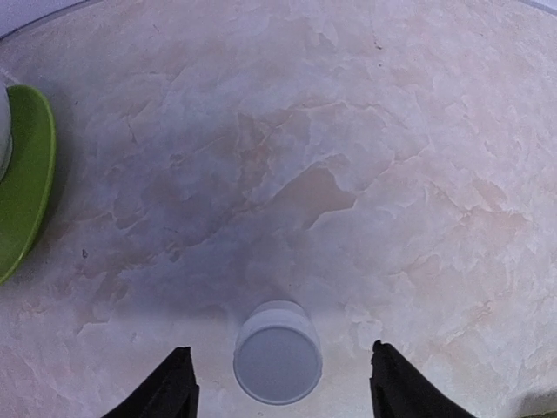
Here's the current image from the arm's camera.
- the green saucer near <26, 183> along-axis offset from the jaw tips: 8.7 cm
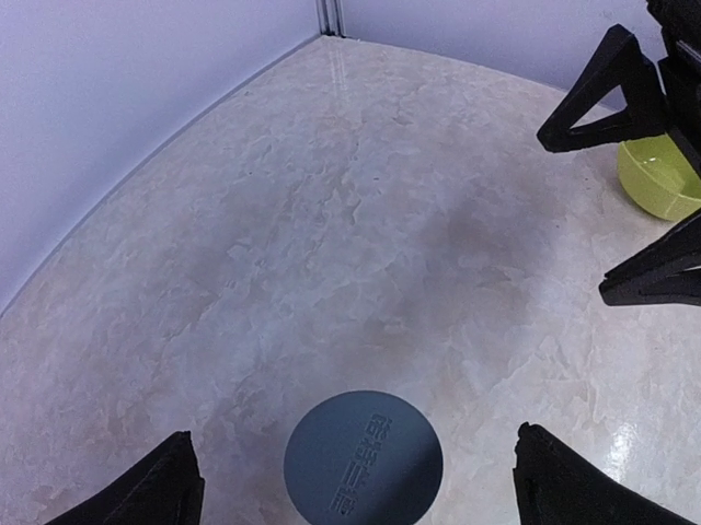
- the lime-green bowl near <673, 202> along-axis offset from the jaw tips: 17.9 cm
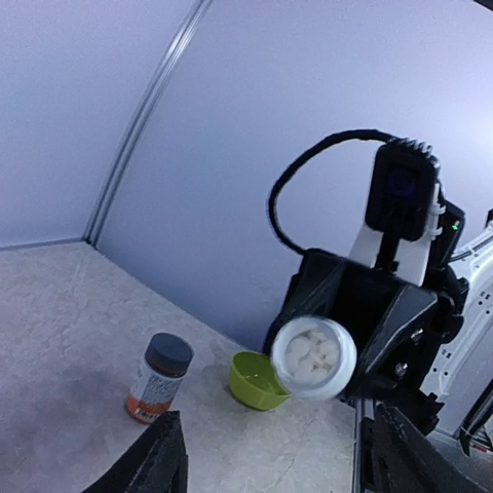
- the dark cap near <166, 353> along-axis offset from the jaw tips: 21.8 cm
